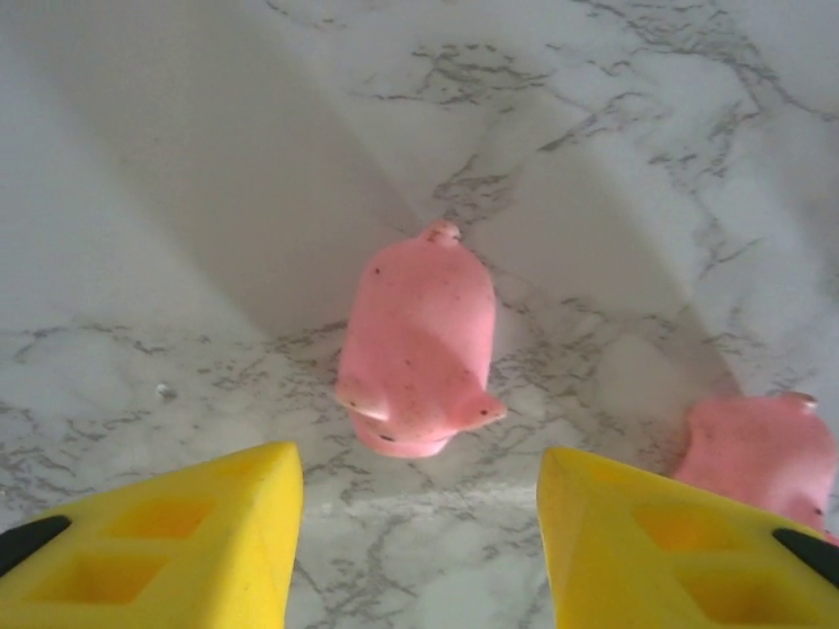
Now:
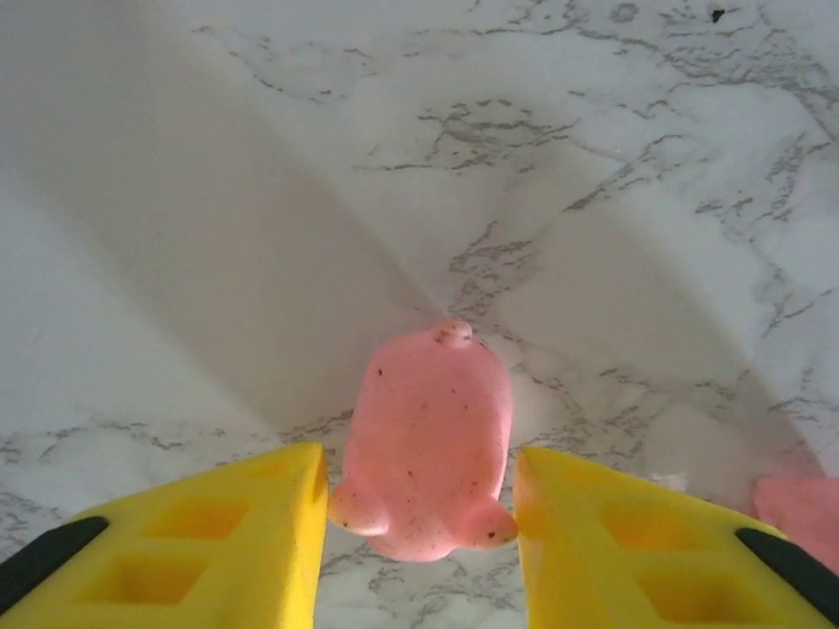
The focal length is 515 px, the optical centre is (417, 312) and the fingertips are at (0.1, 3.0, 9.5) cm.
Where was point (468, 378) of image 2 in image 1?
[459, 271]
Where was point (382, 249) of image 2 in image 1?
[372, 171]
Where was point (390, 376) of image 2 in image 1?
[386, 274]
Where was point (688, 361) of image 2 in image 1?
[638, 295]
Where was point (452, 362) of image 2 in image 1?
[445, 257]
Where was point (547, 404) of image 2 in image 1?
[514, 326]
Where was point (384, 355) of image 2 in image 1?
[380, 257]
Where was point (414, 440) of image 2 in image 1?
[411, 331]
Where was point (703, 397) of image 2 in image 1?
[649, 329]
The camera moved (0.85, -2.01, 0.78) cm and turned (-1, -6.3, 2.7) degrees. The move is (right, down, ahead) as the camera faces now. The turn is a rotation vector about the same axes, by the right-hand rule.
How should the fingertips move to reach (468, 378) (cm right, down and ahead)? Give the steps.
Same point in image 1: (459, 271)
Lens distortion: small
Without the rotation = (459, 271) rotated by (1, 6.3, -2.7) degrees = (515, 258)
Disparity in y = 258 - 378 = -120 px
Pixels from centre = 258 - 312 = -54 px
Depth = (focal length * move down - pixels from centre * move ahead) / disparity = (515 * (-2.01) - (-54) * 0.78) / (-120) = (-1035.15 - (-42.12)) / (-120) = -993.03 / (-120) = 8.3 cm
Right of the camera = (x - centre x) * depth / focal length = (468 - 417) * 8.3 / 515 = 0.8 cm
Down from the camera = (y - centre y) * depth / focal length = (378 - 312) * 8.3 / 515 = 1.1 cm
Offset = (right, down, depth) - fingertips = (0.8, 1.1, 8.3) - (0.1, 3.0, 9.5) = (0.7, -1.9, -1.2) cm
Between the fingers? no
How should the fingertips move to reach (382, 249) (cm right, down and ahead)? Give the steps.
Same point in image 1: (372, 171)
Lens distortion: small
Without the rotation = (372, 171) rotated by (1, 6.3, -2.7) degrees = (422, 163)
Disparity in y = 163 - 249 = -86 px
Pixels from centre = 163 - 312 = -149 px
Depth = (focal length * move down - pixels from centre * move ahead) / disparity = (515 * (-2.01) - (-149) * 0.78) / (-86) = (-1035.15 - (-116.22)) / (-86) = -918.93 / (-86) = 10.7 cm
Right of the camera = (x - centre x) * depth / focal length = (382 - 417) * 10.7 / 515 = -0.7 cm
Down from the camera = (y - centre y) * depth / focal length = (249 - 312) * 10.7 / 515 = -1.3 cm
Offset = (right, down, depth) - fingertips = (-0.7, -1.3, 10.7) - (0.1, 3.0, 9.5) = (-0.8, -4.3, 1.2) cm
Between the fingers? no
